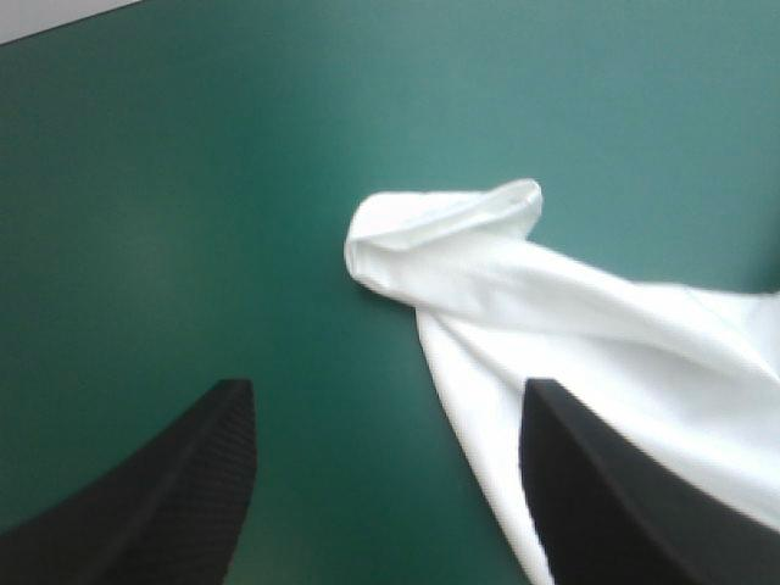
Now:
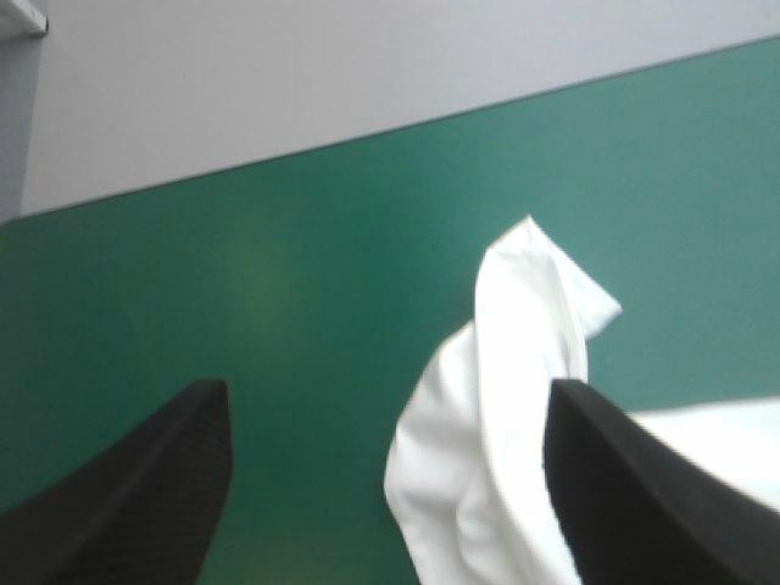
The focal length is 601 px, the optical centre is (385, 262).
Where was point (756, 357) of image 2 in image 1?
[622, 200]
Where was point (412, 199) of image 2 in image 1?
[250, 69]
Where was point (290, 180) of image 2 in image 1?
[104, 59]
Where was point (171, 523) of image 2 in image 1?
on the gripper
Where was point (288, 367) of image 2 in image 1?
[111, 270]
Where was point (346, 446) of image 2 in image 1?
[185, 350]
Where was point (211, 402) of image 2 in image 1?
on the gripper
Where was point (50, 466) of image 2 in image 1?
out of view
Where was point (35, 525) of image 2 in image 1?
on the gripper
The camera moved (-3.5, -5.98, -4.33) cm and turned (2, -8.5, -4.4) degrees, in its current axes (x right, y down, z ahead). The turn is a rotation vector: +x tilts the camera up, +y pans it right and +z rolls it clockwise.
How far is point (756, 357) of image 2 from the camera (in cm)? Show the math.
Same point in image 1: (622, 200)
Lens distortion: small
With the camera's turn undone = (622, 200) rotated by (-2, 8.5, 4.4) degrees = (735, 241)
Disparity in y = 241 - 357 = -116 px
Pixels from centre = 241 - 262 = -21 px
Depth = (focal length * move down - pixels from centre * move ahead) / disparity = (601 * (-5.98) - (-21) * (-4.33)) / (-116) = (-3593.98 - 90.93) / (-116) = -3684.91 / (-116) = 31.8 cm
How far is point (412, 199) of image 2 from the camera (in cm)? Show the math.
Same point in image 1: (250, 69)
Lens distortion: small
With the camera's turn undone = (250, 69) rotated by (-2, 8.5, 4.4) degrees = (356, 89)
Disparity in y = 89 - 199 = -110 px
Pixels from centre = 89 - 262 = -173 px
Depth = (focal length * move down - pixels from centre * move ahead) / disparity = (601 * (-5.98) - (-173) * (-4.33)) / (-110) = (-3593.98 - 749.09) / (-110) = -4343.07 / (-110) = 39.5 cm
